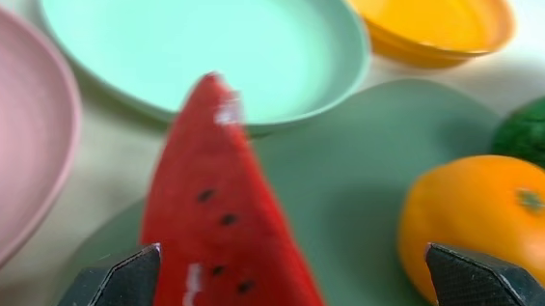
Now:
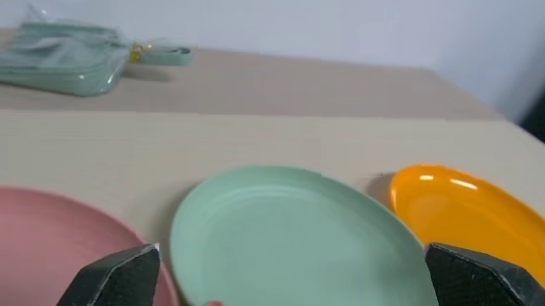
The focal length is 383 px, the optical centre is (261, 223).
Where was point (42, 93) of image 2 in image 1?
out of view
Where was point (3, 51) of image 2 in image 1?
out of view
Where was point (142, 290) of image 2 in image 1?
on the gripper
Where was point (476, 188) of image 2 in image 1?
out of view
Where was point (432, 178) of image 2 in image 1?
out of view
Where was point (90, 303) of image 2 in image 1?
on the gripper
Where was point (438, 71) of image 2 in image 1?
out of view
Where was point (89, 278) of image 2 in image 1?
on the gripper
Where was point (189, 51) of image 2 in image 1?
out of view
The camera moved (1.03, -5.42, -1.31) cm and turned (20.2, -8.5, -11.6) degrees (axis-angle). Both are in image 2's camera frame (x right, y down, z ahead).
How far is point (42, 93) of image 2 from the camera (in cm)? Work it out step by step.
Match in image 1: out of view, so can't triangulate
Depth by eye ≈ 39.1 cm
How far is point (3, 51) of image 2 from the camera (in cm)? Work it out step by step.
Match in image 1: out of view, so can't triangulate
Depth by eye ≈ 42.3 cm
